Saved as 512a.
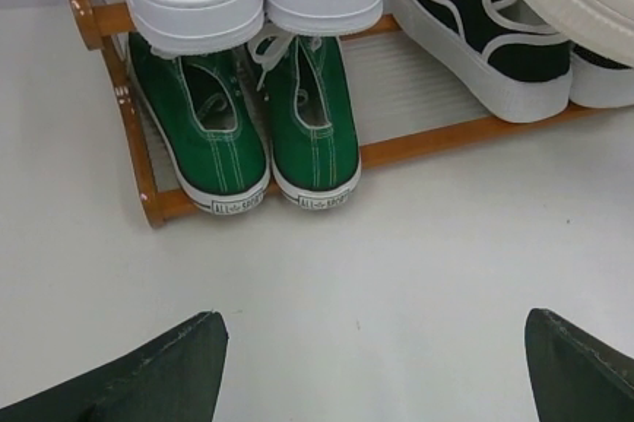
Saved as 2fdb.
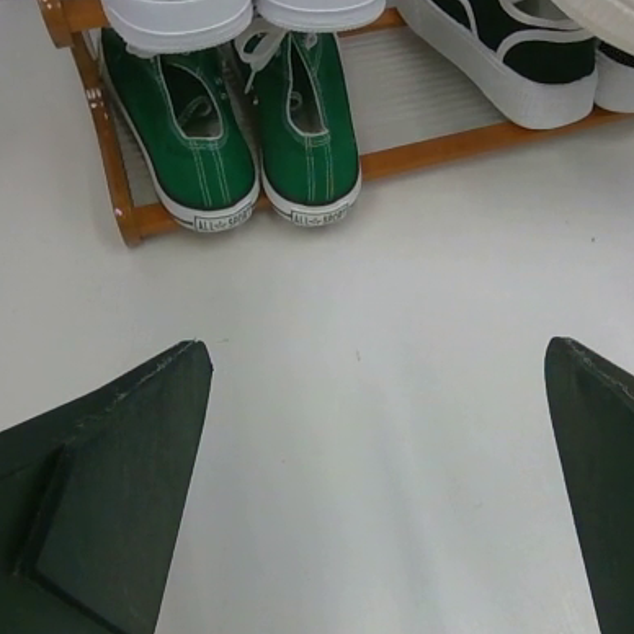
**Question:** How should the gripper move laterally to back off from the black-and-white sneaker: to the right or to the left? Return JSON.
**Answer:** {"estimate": "left"}

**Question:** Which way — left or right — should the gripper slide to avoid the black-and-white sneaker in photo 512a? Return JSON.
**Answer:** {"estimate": "left"}

